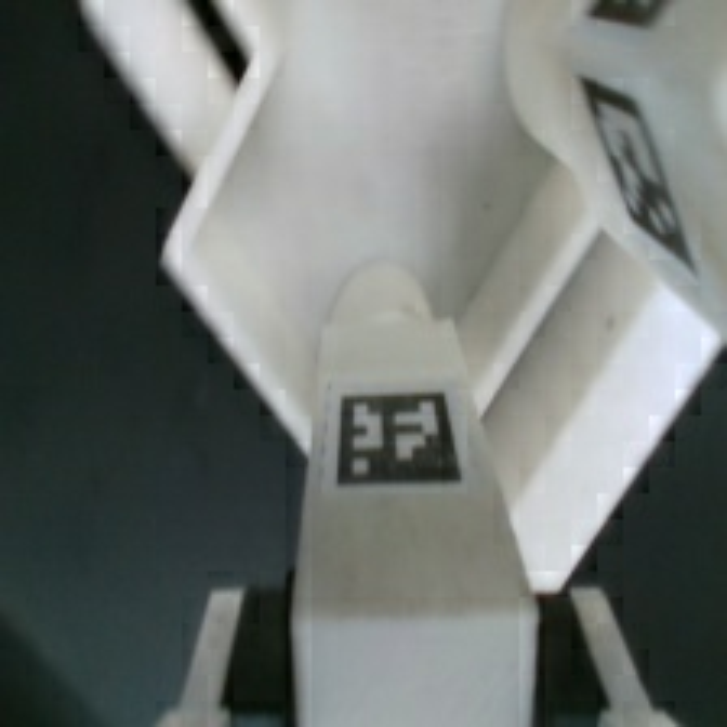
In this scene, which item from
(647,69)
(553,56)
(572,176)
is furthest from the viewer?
(572,176)

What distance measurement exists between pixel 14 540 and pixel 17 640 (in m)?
0.021

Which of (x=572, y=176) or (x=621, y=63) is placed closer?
(x=621, y=63)

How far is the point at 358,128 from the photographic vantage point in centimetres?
14.0

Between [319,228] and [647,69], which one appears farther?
[319,228]

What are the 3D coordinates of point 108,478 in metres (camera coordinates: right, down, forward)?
(-0.079, 0.021, 0.156)

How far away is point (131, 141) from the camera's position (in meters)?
0.137

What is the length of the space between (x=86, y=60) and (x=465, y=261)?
10.6 cm

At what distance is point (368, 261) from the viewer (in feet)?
0.483

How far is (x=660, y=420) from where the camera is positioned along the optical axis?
0.134m

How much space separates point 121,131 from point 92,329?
0.034m

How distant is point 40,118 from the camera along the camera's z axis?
0.134m

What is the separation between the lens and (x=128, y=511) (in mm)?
159

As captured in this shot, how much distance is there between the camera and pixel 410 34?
0.445 ft

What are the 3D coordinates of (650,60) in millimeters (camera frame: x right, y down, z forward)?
(38, -23, 69)

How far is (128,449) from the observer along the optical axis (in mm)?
155

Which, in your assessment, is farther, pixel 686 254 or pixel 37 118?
pixel 37 118

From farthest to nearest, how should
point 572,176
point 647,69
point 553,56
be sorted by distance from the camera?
point 572,176 → point 553,56 → point 647,69

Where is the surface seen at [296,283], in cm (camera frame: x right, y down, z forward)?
(-2.1, -1.2, 14.7)

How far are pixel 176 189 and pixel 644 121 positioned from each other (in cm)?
11.3

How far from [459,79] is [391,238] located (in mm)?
30

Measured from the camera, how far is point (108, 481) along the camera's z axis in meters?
0.156

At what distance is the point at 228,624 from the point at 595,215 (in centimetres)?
9.5
